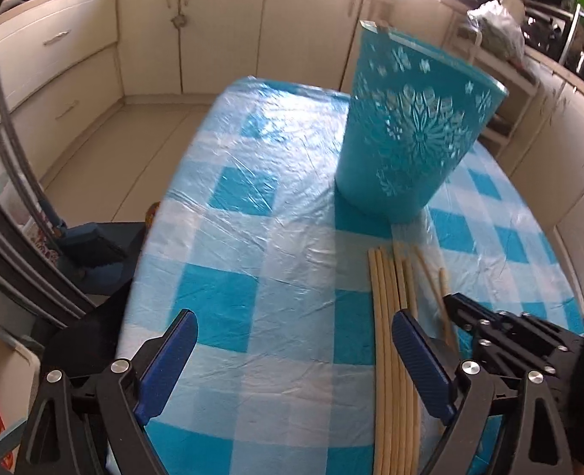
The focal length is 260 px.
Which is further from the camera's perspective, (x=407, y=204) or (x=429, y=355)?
(x=407, y=204)

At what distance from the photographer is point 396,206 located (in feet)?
0.723

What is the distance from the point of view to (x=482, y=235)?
0.254 meters

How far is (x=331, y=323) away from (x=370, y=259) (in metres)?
0.067

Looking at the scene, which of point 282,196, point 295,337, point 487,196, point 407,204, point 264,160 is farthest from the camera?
point 487,196

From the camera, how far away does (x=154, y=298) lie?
16.1cm

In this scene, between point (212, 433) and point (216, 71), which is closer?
point (212, 433)

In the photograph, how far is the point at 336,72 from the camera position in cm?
94.2

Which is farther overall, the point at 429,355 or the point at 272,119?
the point at 272,119

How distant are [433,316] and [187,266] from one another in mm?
197

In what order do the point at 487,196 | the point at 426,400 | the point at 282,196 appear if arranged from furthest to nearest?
the point at 487,196
the point at 282,196
the point at 426,400

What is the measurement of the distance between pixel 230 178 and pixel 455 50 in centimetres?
104.0

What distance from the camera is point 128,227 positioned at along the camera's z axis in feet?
2.142

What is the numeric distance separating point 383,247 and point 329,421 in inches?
5.84

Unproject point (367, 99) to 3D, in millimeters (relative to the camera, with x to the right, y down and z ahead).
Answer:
(55, -101, 167)

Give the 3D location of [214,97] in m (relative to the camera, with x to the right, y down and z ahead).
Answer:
(-0.374, -0.672, 1.094)

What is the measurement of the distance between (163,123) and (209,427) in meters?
1.227

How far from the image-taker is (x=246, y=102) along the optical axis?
0.332 m

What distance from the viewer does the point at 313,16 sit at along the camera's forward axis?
747 millimetres

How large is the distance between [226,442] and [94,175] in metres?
1.069

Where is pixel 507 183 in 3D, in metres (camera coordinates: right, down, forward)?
(0.372, -0.094, 0.334)

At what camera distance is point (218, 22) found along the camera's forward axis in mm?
780

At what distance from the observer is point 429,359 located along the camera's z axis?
0.075 metres
